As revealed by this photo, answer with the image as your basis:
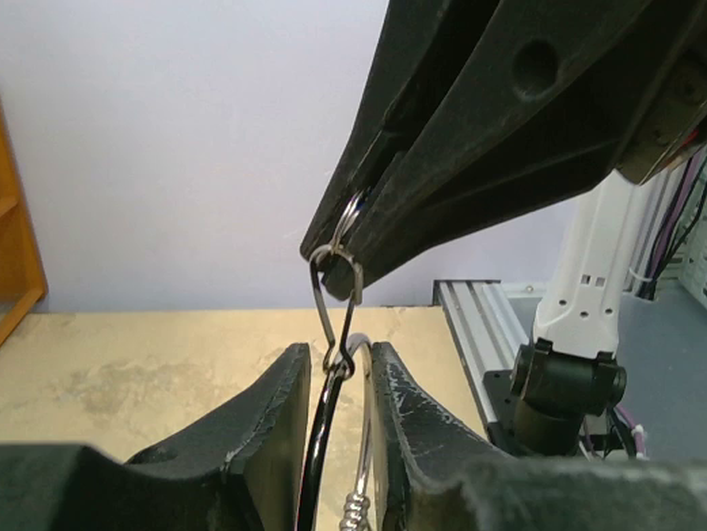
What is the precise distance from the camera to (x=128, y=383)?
1.968 feet

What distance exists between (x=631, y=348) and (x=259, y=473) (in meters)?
0.691

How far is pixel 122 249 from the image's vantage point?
730mm

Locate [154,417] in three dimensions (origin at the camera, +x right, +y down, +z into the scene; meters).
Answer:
(-0.210, 0.160, 0.559)

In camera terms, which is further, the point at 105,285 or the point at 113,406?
the point at 105,285

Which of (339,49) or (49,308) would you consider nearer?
(339,49)

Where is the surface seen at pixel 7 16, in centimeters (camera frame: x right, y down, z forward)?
(-38.0, -27.2, 58.4)

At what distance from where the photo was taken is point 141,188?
0.690m

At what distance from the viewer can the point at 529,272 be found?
0.782 meters

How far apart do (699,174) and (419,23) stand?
2.344ft

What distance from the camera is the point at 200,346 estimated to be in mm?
656

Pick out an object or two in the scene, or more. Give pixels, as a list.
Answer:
- keyring (337,303)

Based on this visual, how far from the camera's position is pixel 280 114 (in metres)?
0.654

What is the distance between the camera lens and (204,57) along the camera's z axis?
0.617 metres

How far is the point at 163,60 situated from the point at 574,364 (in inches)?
21.54

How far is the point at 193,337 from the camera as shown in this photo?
672 mm

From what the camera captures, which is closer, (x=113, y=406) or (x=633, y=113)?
(x=633, y=113)

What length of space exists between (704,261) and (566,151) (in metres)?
0.728
